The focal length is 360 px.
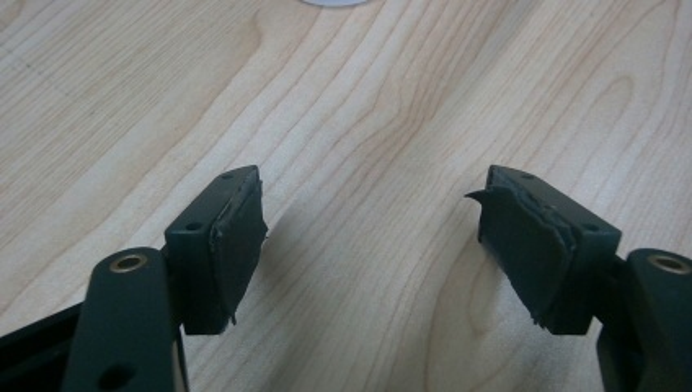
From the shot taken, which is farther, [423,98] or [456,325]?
[423,98]

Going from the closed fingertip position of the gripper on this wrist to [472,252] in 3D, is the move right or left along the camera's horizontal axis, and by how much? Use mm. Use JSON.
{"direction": "right", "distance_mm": 27}

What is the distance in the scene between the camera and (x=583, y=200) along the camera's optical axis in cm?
10.8

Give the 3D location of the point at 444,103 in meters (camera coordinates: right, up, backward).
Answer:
(0.034, 0.032, -0.124)

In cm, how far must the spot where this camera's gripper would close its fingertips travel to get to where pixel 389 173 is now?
1.1

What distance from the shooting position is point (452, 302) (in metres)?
0.100

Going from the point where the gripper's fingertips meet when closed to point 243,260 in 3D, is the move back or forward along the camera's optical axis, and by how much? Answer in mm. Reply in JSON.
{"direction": "back", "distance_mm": 30}

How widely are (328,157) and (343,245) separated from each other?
30mm

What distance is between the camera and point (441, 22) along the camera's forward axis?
138mm

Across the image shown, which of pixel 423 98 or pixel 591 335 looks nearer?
pixel 591 335

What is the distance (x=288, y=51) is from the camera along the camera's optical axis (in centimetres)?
13.6

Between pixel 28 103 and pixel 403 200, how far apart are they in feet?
0.479

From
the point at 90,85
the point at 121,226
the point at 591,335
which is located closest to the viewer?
the point at 591,335

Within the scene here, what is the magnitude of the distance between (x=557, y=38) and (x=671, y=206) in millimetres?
70

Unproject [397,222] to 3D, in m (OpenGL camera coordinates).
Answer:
(0.016, -0.008, -0.109)

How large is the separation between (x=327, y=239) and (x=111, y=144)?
86 mm

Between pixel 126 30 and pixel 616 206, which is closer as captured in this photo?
pixel 616 206

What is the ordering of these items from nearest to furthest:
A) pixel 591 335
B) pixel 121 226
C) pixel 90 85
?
pixel 591 335
pixel 121 226
pixel 90 85

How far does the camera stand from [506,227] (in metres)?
0.083

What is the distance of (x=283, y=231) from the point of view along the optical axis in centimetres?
11.0

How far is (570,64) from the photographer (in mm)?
127

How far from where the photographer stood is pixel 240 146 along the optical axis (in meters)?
0.122

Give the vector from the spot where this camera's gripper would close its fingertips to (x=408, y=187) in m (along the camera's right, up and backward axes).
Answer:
(0.010, 0.005, -0.002)

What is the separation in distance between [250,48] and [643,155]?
14.3cm

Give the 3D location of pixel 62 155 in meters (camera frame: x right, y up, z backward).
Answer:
(-0.101, 0.014, -0.125)

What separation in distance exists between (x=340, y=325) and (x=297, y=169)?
0.167ft

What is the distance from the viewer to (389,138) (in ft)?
0.393
